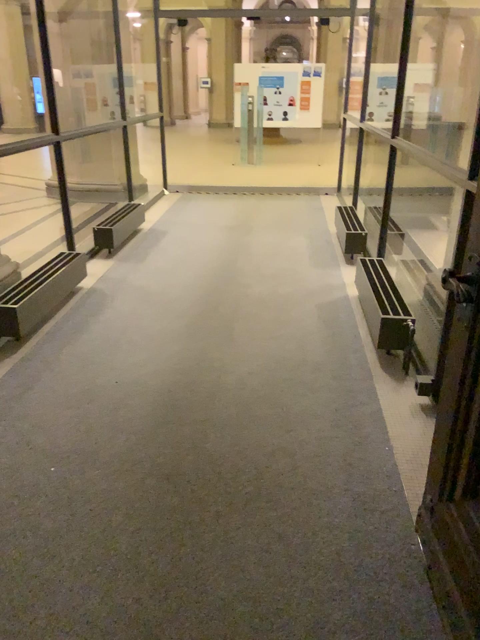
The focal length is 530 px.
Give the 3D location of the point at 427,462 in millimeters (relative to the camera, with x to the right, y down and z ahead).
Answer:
(636, 505, 1792)

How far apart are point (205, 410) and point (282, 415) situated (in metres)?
0.40

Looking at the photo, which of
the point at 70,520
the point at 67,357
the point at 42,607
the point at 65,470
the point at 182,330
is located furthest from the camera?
the point at 182,330

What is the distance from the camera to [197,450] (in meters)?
2.43

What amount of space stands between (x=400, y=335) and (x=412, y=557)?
1506 millimetres

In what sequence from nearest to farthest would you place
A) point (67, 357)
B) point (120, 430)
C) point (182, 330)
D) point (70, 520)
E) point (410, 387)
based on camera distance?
point (70, 520), point (120, 430), point (410, 387), point (67, 357), point (182, 330)

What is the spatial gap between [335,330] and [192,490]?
1777mm

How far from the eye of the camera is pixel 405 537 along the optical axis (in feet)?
6.42

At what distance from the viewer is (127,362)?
321cm

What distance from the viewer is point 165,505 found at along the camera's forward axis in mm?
2111

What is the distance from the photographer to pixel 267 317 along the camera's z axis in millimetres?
3811

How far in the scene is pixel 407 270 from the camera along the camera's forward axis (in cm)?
445

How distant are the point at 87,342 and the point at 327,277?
2.11 metres

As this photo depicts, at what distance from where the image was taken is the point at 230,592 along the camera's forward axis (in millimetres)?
1749

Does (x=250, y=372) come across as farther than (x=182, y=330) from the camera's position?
No

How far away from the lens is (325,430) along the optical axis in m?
2.58

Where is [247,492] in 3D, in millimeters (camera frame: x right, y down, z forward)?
(35, 737, 2180)

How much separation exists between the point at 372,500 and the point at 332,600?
0.51 metres

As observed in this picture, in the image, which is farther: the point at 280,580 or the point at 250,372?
the point at 250,372

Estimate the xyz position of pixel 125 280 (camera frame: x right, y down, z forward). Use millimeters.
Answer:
(-971, -281, 4523)

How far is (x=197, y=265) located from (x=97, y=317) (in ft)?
4.24

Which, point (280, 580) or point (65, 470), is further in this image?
point (65, 470)

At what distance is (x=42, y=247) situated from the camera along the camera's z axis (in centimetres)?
470
